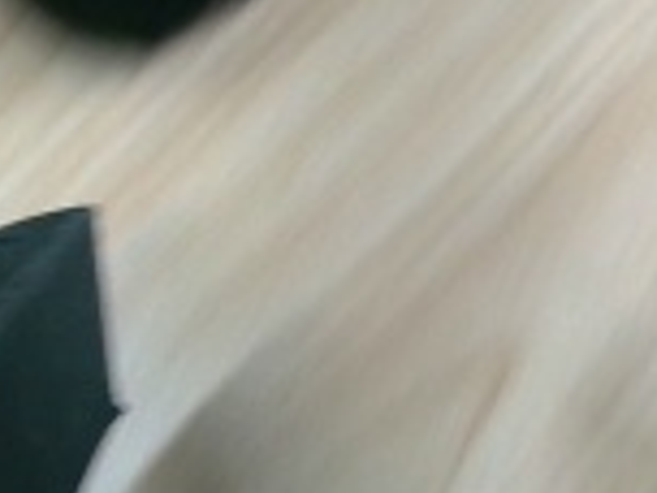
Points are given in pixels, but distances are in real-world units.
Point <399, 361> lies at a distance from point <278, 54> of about 2.0 inches.
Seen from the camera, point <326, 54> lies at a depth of 5.5 inches.
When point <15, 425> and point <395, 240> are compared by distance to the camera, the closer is point <15, 425>.
